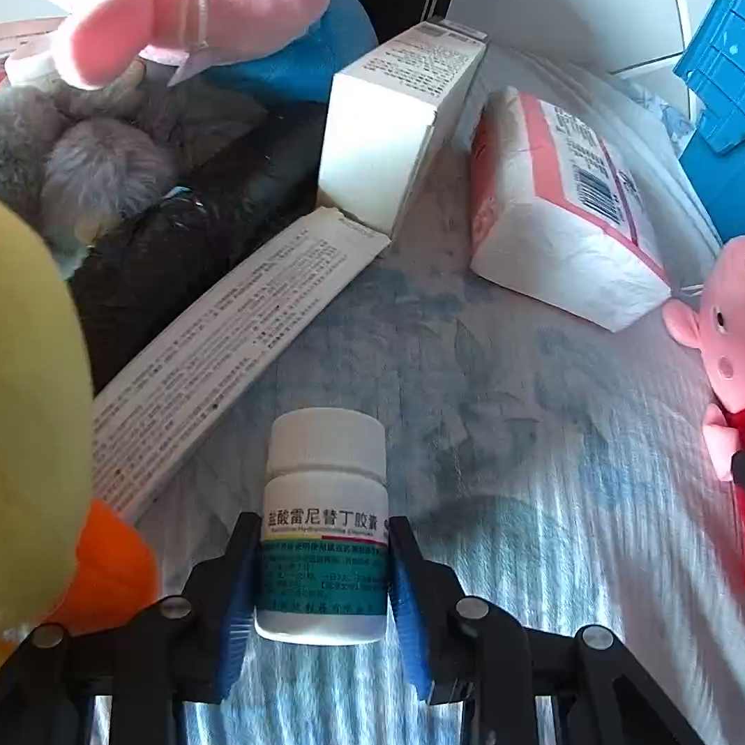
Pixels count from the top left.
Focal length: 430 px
[request] Moving the white medicine bottle at (324,504) horizontally to reach the pink tissue pack at (563,211): right or left?
[reply] right
[request] Look at the white medicine bottle at (324,504). Is the blue-and-white cloth at (495,434) farther from the camera than that, or closer?
[reply] farther
[request] To get the white box at (397,121) to the blue-and-white cloth at (495,434), which way does it have to go in the frame: down or up?
[reply] down
